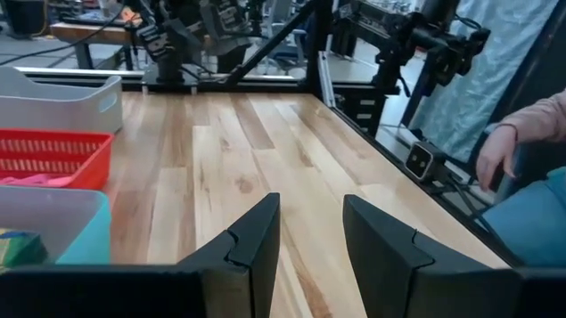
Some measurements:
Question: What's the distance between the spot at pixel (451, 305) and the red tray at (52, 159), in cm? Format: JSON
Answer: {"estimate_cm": 43.9}

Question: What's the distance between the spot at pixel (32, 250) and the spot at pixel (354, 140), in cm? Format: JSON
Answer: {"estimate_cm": 43.1}

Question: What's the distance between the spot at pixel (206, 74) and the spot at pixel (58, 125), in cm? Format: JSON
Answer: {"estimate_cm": 35.8}

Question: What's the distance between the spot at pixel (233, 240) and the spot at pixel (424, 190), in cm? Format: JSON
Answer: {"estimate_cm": 37.8}

